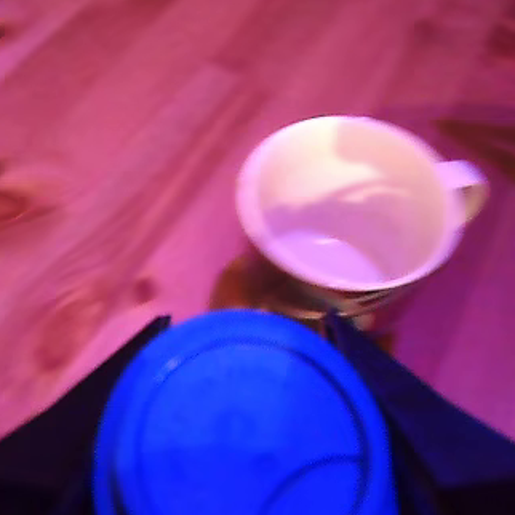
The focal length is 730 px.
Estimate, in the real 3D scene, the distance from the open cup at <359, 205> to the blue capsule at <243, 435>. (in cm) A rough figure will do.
That's roughly 25 cm.
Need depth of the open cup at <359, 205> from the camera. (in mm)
About 323 mm from the camera.
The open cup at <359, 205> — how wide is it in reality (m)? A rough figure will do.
It measures about 0.08 m.
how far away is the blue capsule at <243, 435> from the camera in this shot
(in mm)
80 mm.
